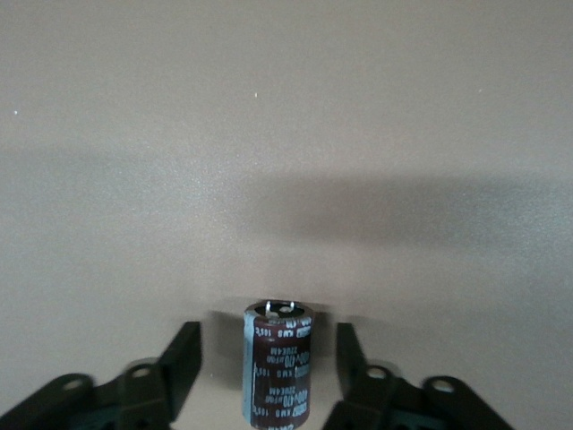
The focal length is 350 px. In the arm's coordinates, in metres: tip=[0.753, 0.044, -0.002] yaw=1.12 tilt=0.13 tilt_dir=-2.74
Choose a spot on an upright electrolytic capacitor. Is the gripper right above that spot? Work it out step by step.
Upright electrolytic capacitor: pixel (278, 376)
Spot straight below the gripper: (267, 350)
Error right in the image ≈ 0.009 m
Error up in the image ≈ 0.000 m
Image right, in the arm's axes = (cos(yaw), sin(yaw)) = (cos(1.12), sin(1.12)) = (0.436, 0.900)
Image up, in the arm's axes = (-sin(yaw), cos(yaw)) = (-0.900, 0.436)
Move = error right * image right + error up * image up = 0.009 * (0.436, 0.900) + 0.000 * (-0.900, 0.436) = (0.004, 0.008) m
Target = tip + move = (0.753, 0.044) + (0.004, 0.008) = (0.757, 0.052) m
Length of the move = sqrt(0.004^2 + 0.008^2) = 0.009 m
Lined up (within 0.02 m)? 0.009 < 0.02, so yes
